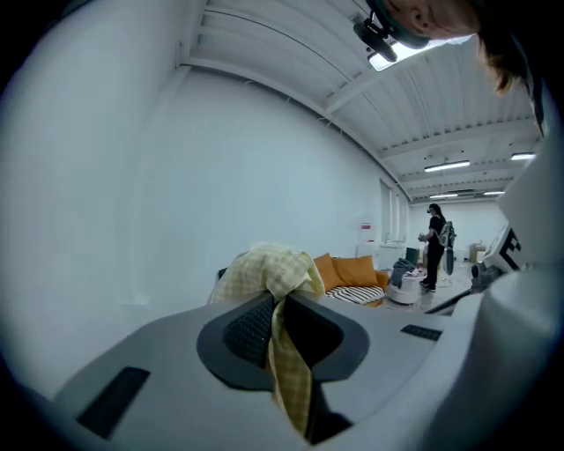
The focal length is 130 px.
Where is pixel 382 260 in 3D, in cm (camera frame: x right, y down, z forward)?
(221.4, 72.9, 236.1)

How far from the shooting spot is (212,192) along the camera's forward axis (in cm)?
97.2

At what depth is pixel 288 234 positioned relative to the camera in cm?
131.8

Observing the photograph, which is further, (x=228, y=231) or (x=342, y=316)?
(x=228, y=231)

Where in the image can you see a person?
[434,247]

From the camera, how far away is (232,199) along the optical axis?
105.1 cm

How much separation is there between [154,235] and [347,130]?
2.85 metres

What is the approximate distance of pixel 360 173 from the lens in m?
2.14

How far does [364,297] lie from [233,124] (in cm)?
203.4

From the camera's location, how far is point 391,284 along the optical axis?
1401 mm

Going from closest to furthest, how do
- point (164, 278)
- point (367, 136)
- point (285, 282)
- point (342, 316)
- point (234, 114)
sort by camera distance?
point (342, 316) → point (285, 282) → point (164, 278) → point (234, 114) → point (367, 136)

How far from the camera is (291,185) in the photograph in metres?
1.35

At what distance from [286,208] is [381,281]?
131.8 centimetres

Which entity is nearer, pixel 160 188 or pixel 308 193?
pixel 160 188

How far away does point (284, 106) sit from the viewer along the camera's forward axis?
52.97 inches

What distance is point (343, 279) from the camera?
1.31 m

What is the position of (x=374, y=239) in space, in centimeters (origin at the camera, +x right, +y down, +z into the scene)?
(147.8, 20.1, 178.0)

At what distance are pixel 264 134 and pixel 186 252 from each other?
130.9 cm
